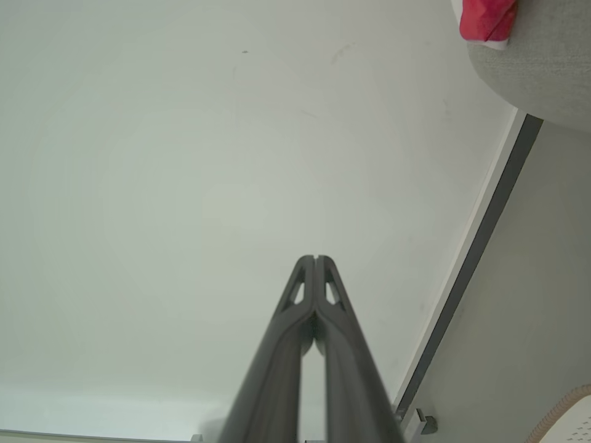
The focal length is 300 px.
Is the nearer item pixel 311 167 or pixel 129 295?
pixel 311 167

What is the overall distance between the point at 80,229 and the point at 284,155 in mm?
478

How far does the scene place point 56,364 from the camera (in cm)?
88.4

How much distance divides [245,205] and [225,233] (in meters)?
0.087

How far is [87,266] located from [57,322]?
226mm

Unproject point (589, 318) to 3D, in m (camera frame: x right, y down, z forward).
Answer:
(0.476, 0.155, 0.427)

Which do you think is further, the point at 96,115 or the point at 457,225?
the point at 457,225

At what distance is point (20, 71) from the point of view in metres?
0.549

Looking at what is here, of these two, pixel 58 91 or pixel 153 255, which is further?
pixel 153 255

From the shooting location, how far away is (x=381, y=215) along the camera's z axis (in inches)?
26.38

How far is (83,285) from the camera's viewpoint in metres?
0.756

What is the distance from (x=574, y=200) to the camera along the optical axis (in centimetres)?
48.7

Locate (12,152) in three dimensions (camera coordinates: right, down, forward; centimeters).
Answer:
(-54.4, -13.3, 60.9)

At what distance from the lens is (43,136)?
59.9cm

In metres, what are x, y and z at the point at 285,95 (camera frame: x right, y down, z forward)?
(-0.017, -0.227, 0.566)

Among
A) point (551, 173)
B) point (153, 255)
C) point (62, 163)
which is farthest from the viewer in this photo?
point (153, 255)

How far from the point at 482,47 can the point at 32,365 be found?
127.6 centimetres

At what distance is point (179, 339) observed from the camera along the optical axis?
0.848m

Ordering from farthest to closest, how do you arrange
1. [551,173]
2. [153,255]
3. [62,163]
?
[153,255] → [62,163] → [551,173]

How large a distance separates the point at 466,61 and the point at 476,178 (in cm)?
23.2

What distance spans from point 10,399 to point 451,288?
1406 millimetres

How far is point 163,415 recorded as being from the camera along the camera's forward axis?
1014 millimetres

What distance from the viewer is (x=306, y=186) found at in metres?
0.643
